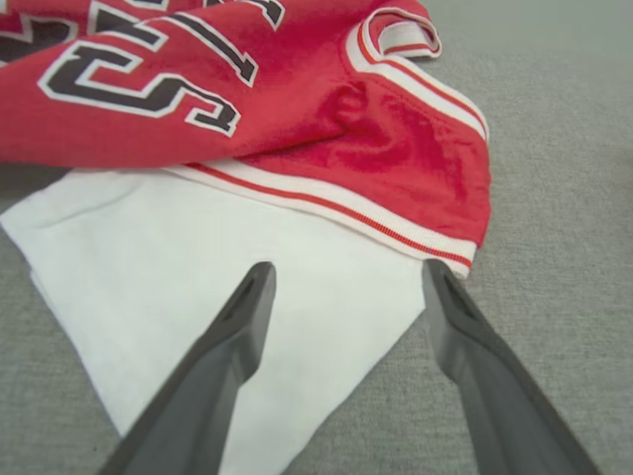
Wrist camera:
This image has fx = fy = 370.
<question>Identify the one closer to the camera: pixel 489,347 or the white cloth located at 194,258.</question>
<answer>pixel 489,347</answer>
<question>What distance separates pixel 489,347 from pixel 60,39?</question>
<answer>190 mm</answer>
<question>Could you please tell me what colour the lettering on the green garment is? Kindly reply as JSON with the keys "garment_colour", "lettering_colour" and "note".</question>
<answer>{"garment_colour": "red", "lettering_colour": "black with a white outline", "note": "The garment with lettering is red, not green."}</answer>
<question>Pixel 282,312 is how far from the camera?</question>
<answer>134 mm</answer>
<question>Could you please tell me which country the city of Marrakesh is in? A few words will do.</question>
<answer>Morocco, in North Africa</answer>
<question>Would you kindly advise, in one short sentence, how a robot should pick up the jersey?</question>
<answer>Pinch a fold or an edge of the fabric gently and lift it slowly so that it doesn't snag.</answer>
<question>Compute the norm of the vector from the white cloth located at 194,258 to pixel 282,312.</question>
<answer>39 mm</answer>
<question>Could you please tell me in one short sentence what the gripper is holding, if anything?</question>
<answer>The gripper doesn't appear to be holding anything, as its fingers are open.</answer>
